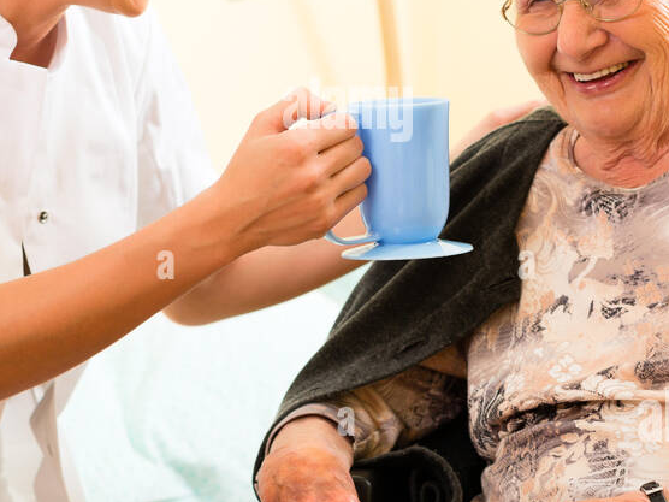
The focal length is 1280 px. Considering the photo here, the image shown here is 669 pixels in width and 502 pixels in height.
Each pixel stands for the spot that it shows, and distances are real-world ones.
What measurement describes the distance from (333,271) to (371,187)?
0.30 m

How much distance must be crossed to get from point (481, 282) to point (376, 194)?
0.29 metres

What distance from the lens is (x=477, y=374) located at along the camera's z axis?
1.32 metres

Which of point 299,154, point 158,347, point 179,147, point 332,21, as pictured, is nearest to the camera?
point 299,154

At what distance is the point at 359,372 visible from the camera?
134cm

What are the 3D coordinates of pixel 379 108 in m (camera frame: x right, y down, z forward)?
(0.04, -0.12, 1.07)

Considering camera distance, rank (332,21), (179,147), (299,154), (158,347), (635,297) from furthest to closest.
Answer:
(332,21) > (158,347) > (179,147) > (635,297) > (299,154)

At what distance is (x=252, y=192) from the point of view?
104cm

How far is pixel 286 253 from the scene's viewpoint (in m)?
1.39

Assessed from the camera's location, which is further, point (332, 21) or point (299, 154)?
point (332, 21)

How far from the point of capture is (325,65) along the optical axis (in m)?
2.75

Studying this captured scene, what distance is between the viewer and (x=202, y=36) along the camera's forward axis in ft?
8.10

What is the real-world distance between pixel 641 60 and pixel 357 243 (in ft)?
1.11

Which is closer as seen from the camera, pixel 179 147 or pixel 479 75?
pixel 179 147

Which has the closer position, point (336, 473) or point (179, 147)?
point (336, 473)

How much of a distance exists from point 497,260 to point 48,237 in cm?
46

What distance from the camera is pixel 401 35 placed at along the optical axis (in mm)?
2923

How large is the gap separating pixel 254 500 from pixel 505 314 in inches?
28.6

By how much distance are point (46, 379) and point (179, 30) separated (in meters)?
1.45

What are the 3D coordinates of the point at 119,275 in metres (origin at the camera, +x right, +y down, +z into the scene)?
(-0.17, 0.02, 1.04)

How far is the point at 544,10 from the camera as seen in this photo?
1.24 meters

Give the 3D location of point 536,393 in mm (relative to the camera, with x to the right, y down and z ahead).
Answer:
(194, 136, 1237)

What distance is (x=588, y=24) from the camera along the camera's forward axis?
1215 mm
